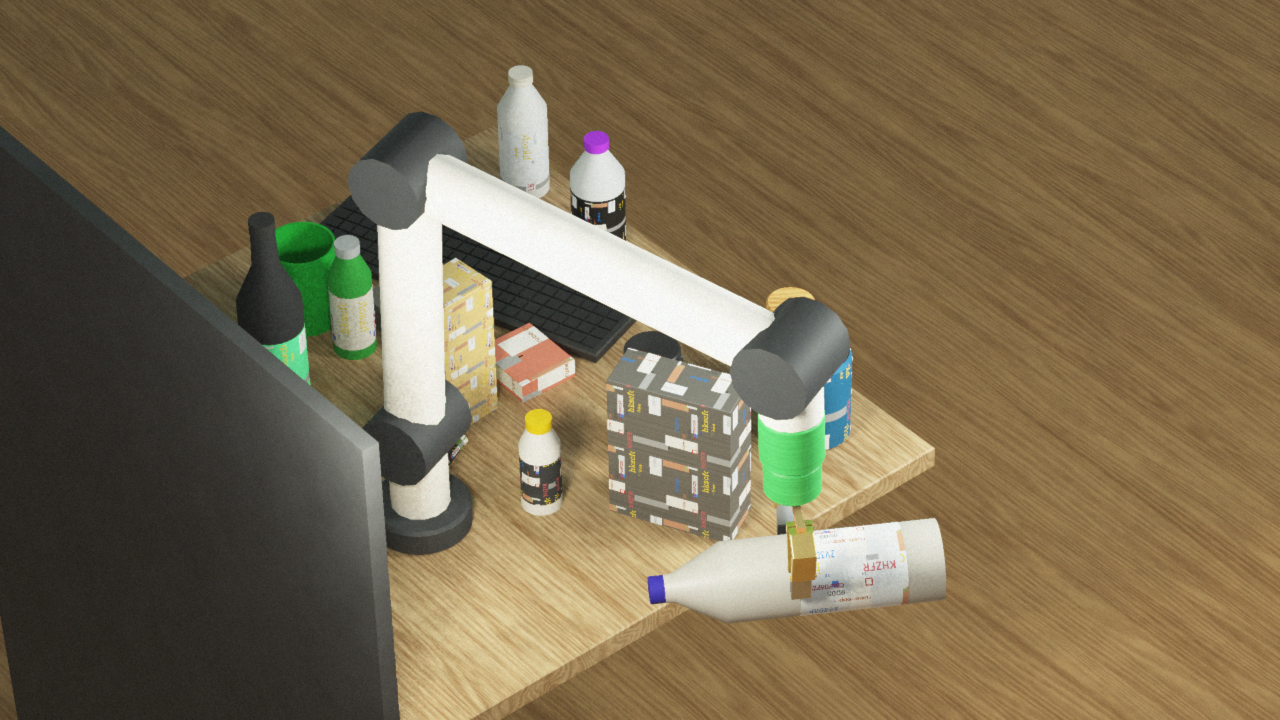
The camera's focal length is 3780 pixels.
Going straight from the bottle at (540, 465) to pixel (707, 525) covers 0.2 m.
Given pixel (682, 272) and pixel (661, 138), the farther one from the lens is pixel (661, 138).
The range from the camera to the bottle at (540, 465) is 4.2 m.
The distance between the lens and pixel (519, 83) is 4.6 m.
